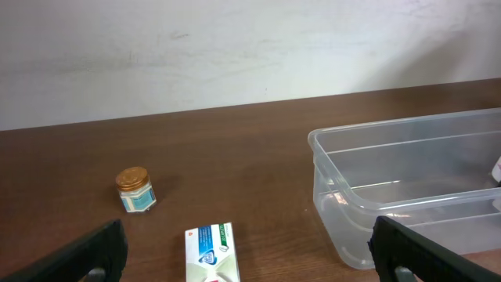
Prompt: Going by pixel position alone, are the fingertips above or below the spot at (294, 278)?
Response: Above.

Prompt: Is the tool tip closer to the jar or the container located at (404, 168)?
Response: The jar.

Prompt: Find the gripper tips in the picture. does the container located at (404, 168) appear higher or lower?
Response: Higher.

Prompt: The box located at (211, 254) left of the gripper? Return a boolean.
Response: True

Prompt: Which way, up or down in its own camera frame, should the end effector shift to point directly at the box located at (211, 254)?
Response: Down.

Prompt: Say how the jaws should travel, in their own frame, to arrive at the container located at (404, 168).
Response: Right 21.0 cm, down 11.4 cm, forward 22.6 cm.

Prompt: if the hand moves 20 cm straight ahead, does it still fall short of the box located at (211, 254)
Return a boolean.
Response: False

